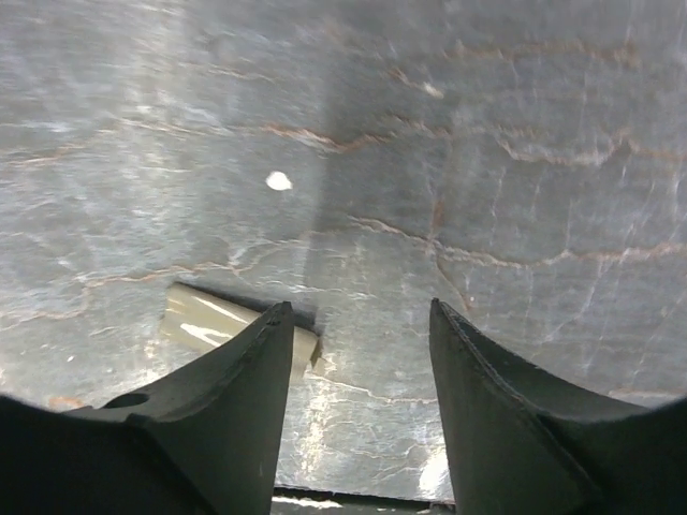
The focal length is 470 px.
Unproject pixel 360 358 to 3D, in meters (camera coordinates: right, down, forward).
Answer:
(0.007, 0.041, 0.186)

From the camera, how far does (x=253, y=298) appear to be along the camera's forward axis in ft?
0.562

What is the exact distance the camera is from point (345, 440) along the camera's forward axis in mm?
208

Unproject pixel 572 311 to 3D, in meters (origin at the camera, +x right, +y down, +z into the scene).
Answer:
(0.090, 0.021, 0.177)

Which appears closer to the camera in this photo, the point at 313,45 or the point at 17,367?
the point at 313,45

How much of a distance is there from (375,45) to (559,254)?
0.320 feet

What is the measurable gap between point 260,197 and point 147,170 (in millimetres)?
36

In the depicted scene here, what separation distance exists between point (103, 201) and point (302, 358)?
0.291 ft

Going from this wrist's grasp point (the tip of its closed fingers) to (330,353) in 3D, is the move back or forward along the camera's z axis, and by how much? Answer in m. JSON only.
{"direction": "forward", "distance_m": 0.035}

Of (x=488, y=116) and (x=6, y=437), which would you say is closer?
(x=6, y=437)

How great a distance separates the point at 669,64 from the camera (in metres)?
0.135

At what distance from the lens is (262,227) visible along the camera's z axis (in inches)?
6.22

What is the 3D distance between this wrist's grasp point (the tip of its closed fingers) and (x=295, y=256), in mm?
32

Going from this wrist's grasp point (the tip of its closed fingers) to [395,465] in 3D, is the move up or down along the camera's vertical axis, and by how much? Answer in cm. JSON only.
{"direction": "down", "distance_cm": 8.0}

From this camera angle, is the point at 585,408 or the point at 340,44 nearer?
the point at 585,408

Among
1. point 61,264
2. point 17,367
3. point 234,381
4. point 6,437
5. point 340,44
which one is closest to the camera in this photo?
point 6,437

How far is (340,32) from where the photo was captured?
130 millimetres

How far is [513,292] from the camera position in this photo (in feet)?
0.566

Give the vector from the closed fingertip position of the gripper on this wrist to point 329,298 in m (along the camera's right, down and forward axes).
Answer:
(-0.011, -0.002, 0.023)

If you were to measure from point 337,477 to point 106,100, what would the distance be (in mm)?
184

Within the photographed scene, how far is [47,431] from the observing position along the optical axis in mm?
40

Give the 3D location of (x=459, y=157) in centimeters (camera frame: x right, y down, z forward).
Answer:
(3.8, -3.2, 14.8)

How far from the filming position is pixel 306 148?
14.6 cm

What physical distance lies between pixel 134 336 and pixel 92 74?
0.305 ft

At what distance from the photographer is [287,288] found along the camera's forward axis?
17.0 centimetres

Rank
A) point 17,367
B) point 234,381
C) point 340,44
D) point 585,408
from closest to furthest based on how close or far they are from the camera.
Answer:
point 585,408 → point 234,381 → point 340,44 → point 17,367

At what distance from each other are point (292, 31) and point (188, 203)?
0.206 ft
